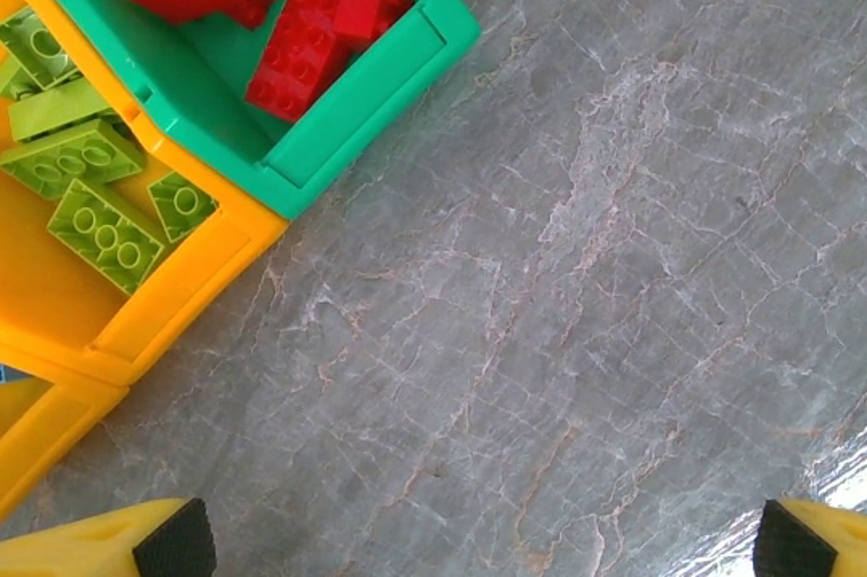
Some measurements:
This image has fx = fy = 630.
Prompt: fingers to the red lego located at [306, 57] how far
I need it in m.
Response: roughly 0.258 metres

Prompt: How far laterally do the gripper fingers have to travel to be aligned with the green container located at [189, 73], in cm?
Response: 13.5 centimetres left

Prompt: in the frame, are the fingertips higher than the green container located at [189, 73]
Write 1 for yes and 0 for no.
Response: 0

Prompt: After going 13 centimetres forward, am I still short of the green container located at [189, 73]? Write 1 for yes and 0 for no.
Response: 1

